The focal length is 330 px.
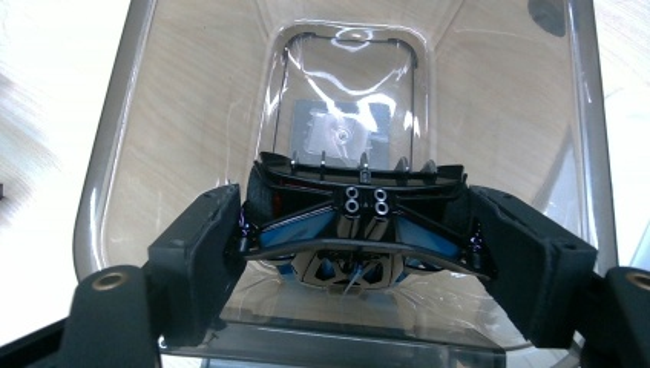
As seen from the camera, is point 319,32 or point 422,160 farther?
point 319,32

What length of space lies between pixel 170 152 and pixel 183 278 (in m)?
0.200

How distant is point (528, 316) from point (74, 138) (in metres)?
0.295

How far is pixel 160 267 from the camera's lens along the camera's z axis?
0.215ft

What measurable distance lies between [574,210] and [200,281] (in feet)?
0.851

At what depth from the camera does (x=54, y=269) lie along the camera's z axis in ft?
0.734

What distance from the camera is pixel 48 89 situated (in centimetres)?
25.5

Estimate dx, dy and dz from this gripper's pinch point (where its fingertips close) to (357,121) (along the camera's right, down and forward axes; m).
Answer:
(0.017, -0.055, 0.136)

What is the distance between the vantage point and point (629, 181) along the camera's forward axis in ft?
0.766

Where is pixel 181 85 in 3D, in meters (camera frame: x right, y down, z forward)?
(-0.109, -0.077, 0.256)

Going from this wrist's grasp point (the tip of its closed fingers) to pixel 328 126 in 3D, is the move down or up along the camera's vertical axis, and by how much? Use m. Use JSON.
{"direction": "up", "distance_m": 0.052}

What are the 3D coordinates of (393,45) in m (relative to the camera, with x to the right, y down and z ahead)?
(0.055, -0.111, 0.262)

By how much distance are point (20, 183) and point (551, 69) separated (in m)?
0.406

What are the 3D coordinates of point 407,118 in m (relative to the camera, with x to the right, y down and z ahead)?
(0.062, -0.049, 0.249)

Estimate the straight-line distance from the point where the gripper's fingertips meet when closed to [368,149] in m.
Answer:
0.137

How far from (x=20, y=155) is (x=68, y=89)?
59 mm

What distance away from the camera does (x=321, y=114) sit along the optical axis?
25.0cm

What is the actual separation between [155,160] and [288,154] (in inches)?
3.83

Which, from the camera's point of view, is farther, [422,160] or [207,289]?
[422,160]

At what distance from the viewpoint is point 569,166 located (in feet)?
0.785

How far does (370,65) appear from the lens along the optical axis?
0.848 feet

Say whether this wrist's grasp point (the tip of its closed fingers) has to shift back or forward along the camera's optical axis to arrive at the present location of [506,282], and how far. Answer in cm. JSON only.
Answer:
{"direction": "back", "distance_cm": 3.4}

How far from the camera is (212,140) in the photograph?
0.245 meters

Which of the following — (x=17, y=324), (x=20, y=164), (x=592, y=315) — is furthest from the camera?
(x=20, y=164)

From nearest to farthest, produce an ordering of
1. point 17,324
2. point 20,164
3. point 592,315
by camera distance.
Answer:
point 592,315 → point 17,324 → point 20,164

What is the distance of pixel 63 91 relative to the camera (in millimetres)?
255

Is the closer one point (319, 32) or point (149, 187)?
point (149, 187)
